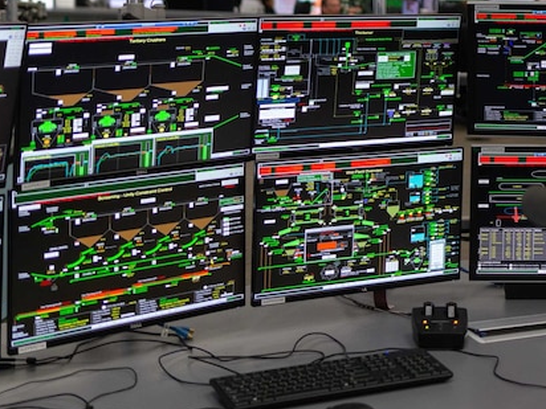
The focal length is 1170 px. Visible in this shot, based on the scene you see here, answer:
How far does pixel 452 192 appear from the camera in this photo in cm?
273

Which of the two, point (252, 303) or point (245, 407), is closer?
point (245, 407)

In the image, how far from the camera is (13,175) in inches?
87.9

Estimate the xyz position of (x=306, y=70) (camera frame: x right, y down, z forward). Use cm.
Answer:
(8, -30, 259)

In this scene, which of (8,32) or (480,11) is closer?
(8,32)

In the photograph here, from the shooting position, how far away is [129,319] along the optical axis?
2.39m

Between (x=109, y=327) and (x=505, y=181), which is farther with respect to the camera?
(x=505, y=181)

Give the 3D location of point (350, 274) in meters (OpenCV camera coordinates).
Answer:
(0.18, 0.16, 2.66)

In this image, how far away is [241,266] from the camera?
254 centimetres

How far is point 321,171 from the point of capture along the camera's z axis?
2581 millimetres

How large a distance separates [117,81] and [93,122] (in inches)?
3.8

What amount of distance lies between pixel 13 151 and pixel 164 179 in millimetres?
318

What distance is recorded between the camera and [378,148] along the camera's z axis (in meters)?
2.68

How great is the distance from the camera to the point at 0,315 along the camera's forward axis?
2224 mm

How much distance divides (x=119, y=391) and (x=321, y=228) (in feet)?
2.02

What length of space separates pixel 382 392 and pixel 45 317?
665mm

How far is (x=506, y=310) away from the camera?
276 centimetres

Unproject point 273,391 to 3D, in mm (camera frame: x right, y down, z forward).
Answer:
(2, 347, 2180)

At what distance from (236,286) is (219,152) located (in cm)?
30

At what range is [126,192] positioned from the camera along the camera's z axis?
2345 millimetres

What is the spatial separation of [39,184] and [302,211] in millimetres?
607
